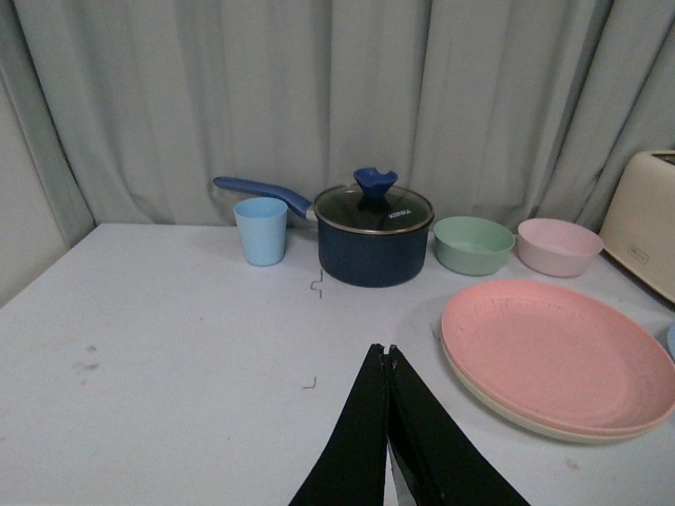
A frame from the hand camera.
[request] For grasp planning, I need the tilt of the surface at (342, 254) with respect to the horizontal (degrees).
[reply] 84
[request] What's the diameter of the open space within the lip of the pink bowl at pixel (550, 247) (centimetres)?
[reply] 10.9
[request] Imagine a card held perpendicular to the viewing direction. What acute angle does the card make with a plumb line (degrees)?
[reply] 31
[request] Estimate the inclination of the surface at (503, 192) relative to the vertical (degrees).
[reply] 5
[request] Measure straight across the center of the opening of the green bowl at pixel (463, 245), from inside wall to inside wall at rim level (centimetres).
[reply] 11.2
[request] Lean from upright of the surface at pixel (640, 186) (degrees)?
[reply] 4
